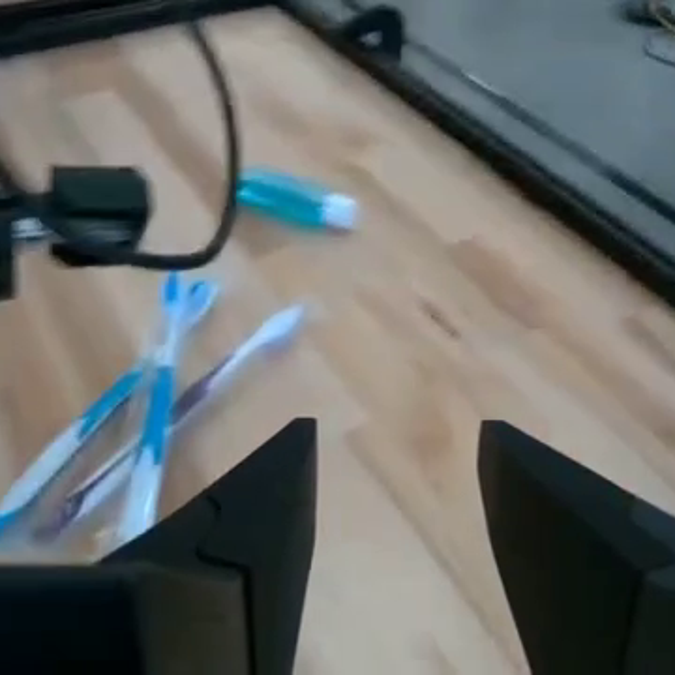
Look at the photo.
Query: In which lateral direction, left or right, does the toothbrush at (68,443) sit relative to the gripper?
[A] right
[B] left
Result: [B]
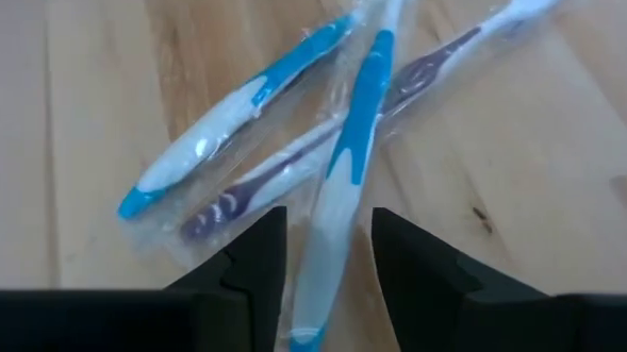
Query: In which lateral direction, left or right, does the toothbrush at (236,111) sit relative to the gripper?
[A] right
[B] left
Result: [B]
